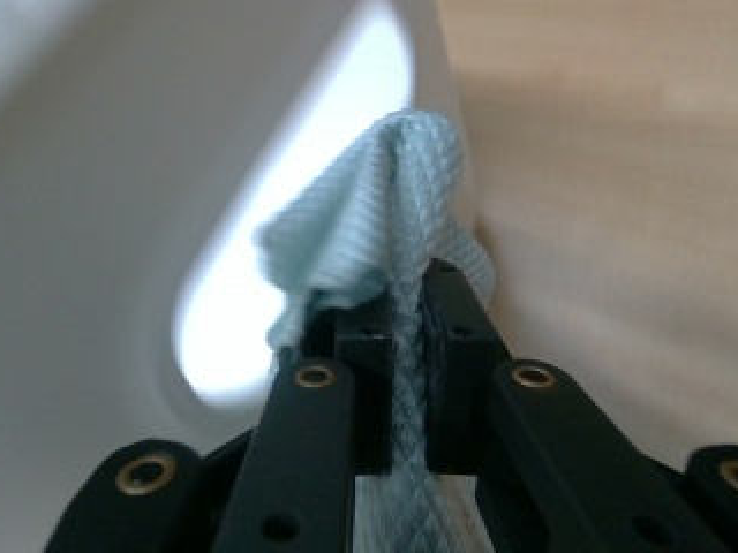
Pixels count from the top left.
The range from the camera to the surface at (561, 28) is 9.7 inches.
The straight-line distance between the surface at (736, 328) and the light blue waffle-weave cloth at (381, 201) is 4.7 inches.
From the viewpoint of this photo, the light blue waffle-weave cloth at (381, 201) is 3.9 inches away.
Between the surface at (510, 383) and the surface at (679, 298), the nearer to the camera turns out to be the surface at (510, 383).
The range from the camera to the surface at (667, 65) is 8.3 inches.
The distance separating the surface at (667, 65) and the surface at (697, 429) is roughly 5.9 inches.
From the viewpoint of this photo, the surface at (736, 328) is 5.9 inches away.
